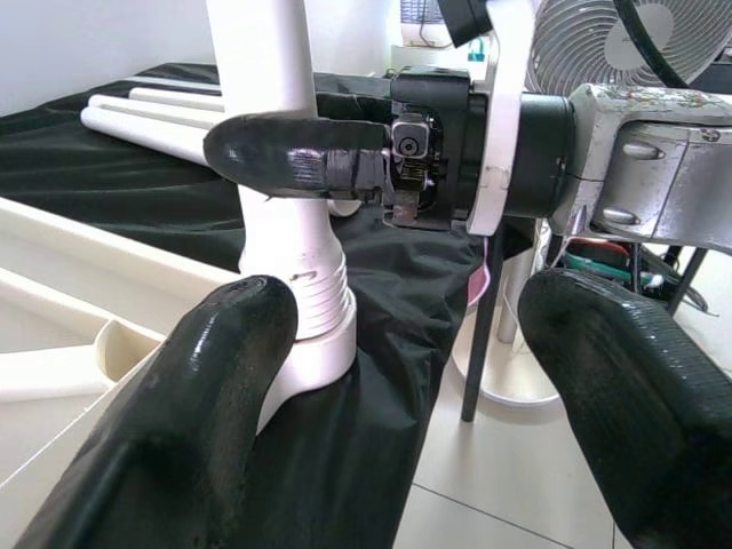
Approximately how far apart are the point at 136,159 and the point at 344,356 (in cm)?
34.8

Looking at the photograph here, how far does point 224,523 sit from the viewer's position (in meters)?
0.07

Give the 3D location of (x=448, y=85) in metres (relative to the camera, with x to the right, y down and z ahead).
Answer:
(0.025, -0.060, 0.145)

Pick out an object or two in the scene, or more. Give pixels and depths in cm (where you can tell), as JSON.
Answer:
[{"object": "socket", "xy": [303, 342]}, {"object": "fan", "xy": [582, 52], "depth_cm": 54.5}]

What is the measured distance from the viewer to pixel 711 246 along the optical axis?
0.15 metres

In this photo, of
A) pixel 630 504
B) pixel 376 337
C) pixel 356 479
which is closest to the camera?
pixel 630 504

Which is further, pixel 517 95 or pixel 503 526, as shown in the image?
pixel 503 526

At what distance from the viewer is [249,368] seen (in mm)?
76

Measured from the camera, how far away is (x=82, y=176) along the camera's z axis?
426 mm

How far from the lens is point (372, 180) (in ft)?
0.51

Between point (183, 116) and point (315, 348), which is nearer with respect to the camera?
point (315, 348)

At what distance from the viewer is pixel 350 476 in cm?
19.6

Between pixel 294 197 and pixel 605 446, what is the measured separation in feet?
0.43

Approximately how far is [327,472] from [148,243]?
0.22 m

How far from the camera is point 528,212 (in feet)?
0.55

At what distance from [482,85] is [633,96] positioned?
0.05 metres

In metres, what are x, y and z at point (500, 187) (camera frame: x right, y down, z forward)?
(0.043, -0.030, 0.155)

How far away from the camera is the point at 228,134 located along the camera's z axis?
162 mm
